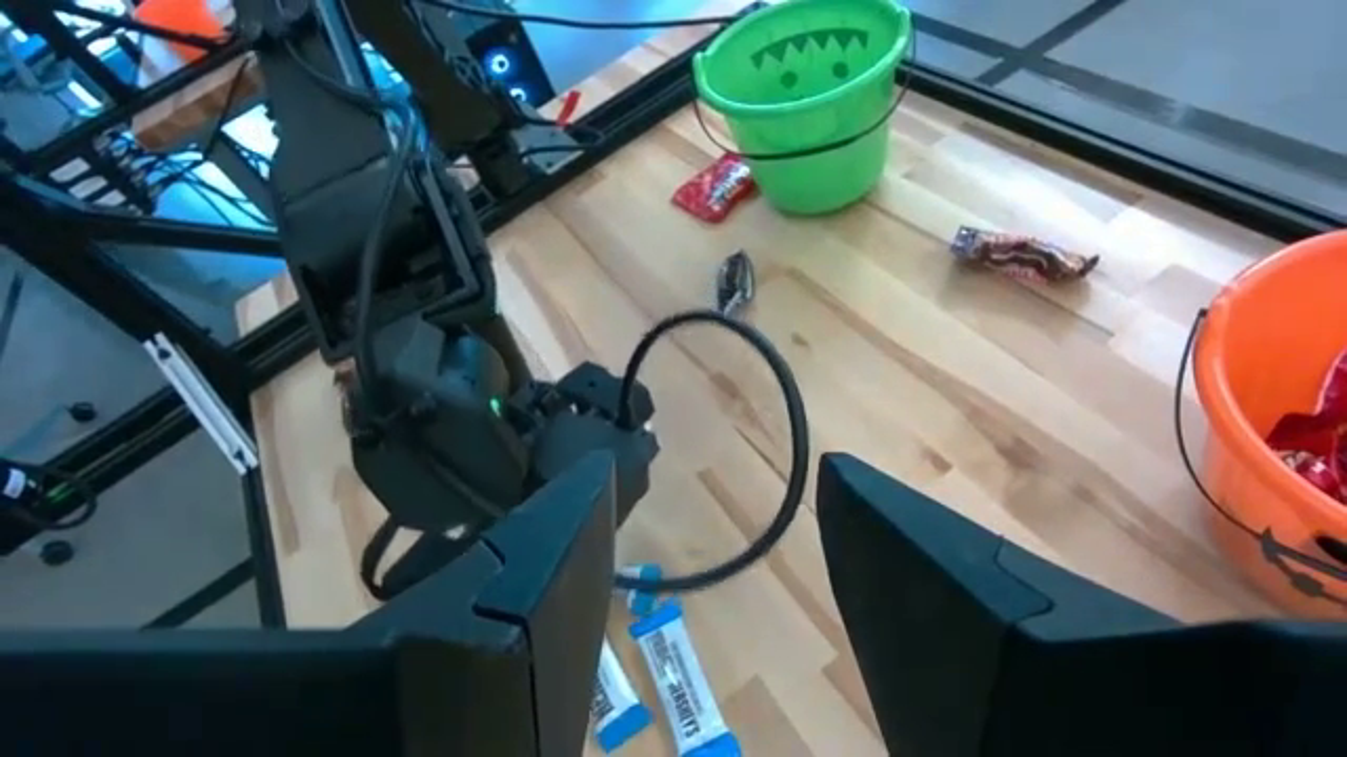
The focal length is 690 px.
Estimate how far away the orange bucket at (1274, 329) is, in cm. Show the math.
True size ≈ 16.3 cm
Opposite edges: (1270, 257), (1270, 596)
Size in pixels = 596 − 257 = 339 px
Distance from the camera = focal length × true size ÷ size in pixels = 690 × 16.3 ÷ 339 = 33.2 cm
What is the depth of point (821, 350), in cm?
51.8
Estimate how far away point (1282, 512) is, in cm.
26.0
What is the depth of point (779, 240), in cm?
60.4
